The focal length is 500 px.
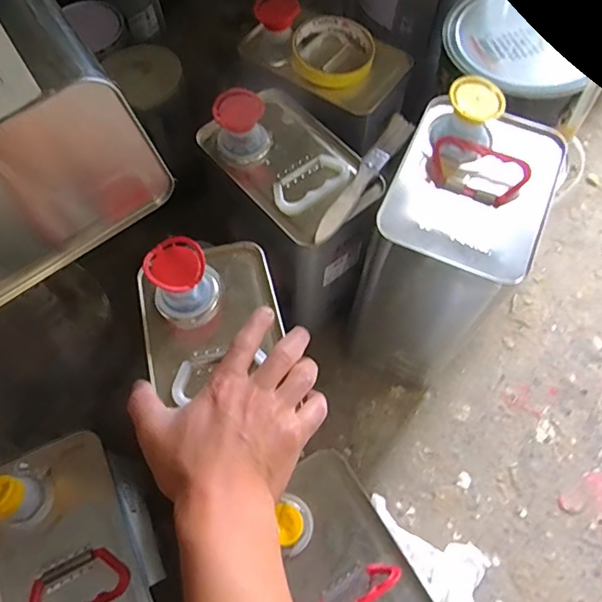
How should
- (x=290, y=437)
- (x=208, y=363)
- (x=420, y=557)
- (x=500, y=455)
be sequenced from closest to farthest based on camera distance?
1. (x=290, y=437)
2. (x=208, y=363)
3. (x=420, y=557)
4. (x=500, y=455)

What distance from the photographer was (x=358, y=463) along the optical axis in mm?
593

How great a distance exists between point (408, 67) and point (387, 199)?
7.66 inches

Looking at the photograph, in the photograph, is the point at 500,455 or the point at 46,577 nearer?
the point at 46,577

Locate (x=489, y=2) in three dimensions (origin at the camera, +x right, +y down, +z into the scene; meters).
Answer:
(0.186, -0.296, 0.493)

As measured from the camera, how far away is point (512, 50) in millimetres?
462

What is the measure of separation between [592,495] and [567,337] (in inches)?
7.79

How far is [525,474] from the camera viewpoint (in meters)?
0.59

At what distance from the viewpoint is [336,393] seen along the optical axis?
617mm

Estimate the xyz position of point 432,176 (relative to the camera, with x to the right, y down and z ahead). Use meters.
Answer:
(0.109, -0.103, 0.411)

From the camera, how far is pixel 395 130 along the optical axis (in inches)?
18.24

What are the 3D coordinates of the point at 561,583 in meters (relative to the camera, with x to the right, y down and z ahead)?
(0.280, 0.304, 0.535)

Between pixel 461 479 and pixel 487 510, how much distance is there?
0.04 m

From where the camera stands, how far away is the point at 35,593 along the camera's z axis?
0.40 metres

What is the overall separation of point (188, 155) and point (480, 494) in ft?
1.86

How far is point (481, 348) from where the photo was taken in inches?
25.64

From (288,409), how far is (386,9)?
1.582 feet

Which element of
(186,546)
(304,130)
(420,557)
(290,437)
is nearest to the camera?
(186,546)

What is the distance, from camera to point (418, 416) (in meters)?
0.62

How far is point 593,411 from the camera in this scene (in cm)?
62.1

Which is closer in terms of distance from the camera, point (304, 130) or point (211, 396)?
point (211, 396)

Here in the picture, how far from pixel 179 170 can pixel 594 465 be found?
2.126 feet

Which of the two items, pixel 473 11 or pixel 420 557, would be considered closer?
pixel 473 11
